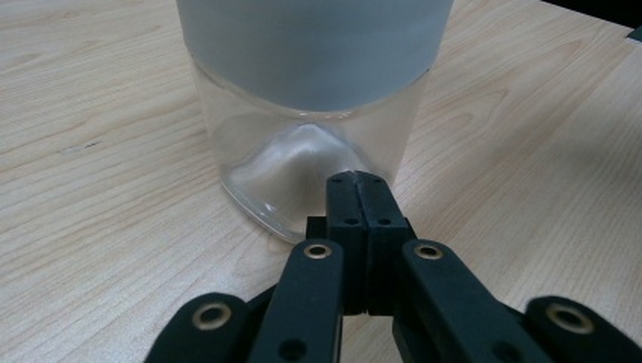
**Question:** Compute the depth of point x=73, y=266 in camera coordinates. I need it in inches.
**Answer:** 4.9 in

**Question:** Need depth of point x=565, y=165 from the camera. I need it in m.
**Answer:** 0.183 m

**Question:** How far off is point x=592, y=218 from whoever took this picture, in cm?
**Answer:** 15.8 cm

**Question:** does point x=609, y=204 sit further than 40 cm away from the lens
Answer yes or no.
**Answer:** No

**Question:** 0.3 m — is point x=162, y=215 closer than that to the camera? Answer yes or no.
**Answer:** Yes

